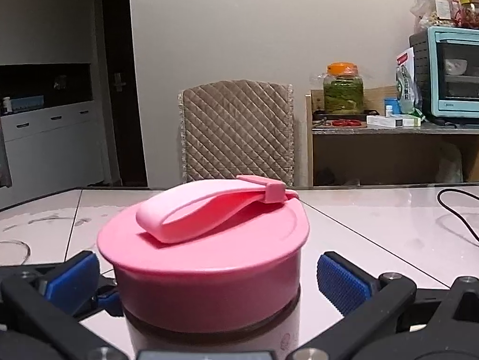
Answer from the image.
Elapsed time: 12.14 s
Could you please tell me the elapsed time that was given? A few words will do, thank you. It is 12.14 s.
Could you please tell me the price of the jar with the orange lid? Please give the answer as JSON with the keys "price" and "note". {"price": null, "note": "I'm sorry, but the price can't be told from the photo."}
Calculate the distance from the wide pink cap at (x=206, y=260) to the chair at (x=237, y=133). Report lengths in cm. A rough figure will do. My estimate is 120 cm.
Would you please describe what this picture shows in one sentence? A container with a pink lid and a carrying loop stands between the gripper's blue-padded fingers at a pale table, with a quilted chair, a counter holding a jar and a teal appliance, and white cabinets in the background.
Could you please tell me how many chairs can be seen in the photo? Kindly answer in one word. One
